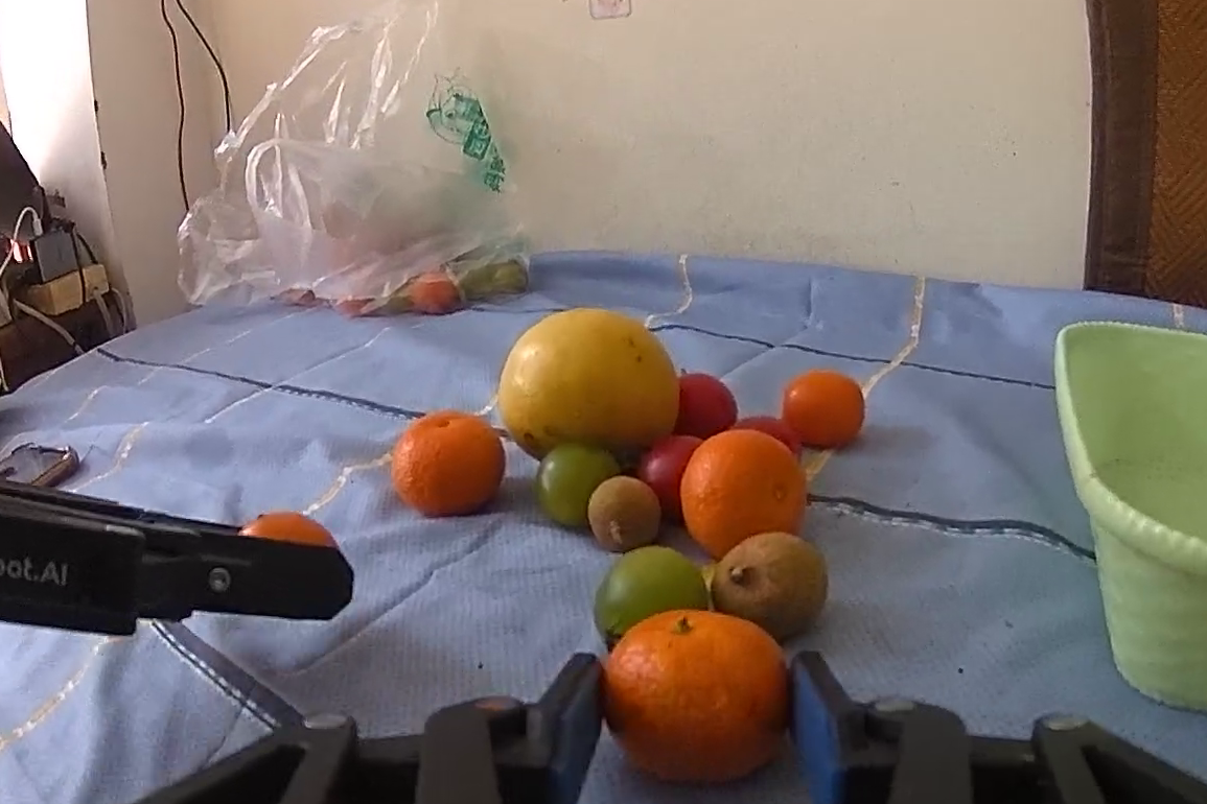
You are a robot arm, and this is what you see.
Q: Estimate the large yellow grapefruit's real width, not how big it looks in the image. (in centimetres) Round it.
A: It's about 6 centimeters across.
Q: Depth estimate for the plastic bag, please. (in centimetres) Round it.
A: Estimated at 48 centimeters.
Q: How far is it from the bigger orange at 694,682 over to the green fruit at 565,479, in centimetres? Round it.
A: Close to 13 centimeters.
